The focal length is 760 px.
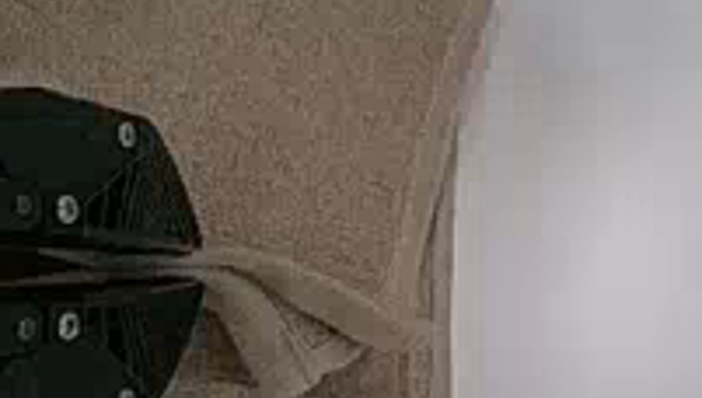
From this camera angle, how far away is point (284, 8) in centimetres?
28.8

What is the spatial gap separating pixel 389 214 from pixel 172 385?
0.09m

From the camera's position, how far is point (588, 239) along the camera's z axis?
1.023 ft

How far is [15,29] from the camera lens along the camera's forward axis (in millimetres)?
251

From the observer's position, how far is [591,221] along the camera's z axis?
0.32 meters

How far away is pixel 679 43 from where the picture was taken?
386mm

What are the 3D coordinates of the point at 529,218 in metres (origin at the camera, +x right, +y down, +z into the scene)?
(0.073, 0.008, 0.305)

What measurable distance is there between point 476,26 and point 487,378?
5.72 inches

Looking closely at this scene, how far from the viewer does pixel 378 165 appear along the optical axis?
0.890 ft

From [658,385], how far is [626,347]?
0.068 ft

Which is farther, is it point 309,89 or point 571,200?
point 571,200

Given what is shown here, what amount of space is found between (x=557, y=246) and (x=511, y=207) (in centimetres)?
2.5

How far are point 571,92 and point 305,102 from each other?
137mm

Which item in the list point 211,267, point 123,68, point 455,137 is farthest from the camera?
point 455,137

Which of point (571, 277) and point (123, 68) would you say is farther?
point (571, 277)

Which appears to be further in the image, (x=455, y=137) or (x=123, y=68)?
(x=455, y=137)

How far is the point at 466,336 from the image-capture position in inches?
10.76

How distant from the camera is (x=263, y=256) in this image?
8.86 inches

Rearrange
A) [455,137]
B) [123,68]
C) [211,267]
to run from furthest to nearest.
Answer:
[455,137]
[123,68]
[211,267]

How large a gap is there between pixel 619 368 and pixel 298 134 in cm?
15.6

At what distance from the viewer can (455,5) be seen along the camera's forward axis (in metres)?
0.32

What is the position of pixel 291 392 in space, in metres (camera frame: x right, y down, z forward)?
(-0.017, 0.056, 0.220)

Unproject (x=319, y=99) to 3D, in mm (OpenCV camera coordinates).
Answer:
(-10, -35, 275)
